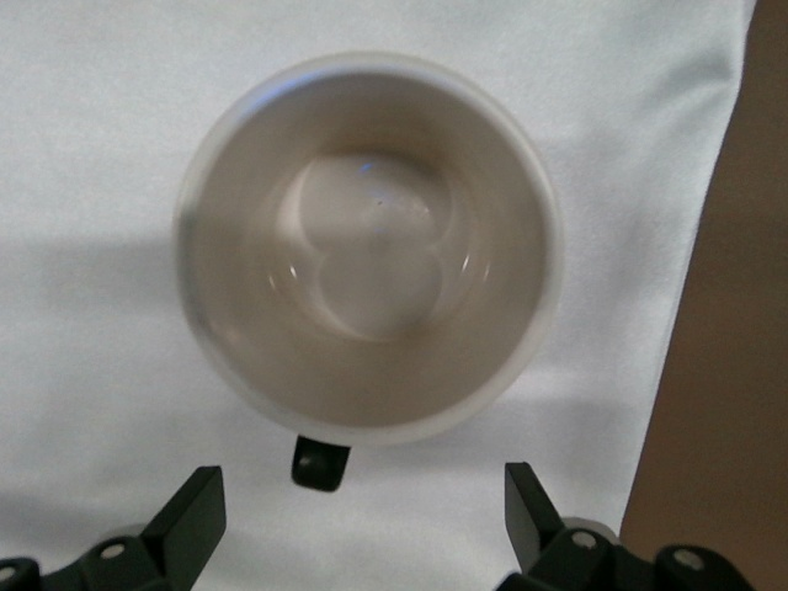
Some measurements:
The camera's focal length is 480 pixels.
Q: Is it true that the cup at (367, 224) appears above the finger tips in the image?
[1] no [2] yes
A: [2] yes
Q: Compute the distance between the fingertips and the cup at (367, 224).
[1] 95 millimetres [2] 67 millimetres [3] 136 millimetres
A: [1] 95 millimetres
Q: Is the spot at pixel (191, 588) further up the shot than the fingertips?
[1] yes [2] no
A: [2] no
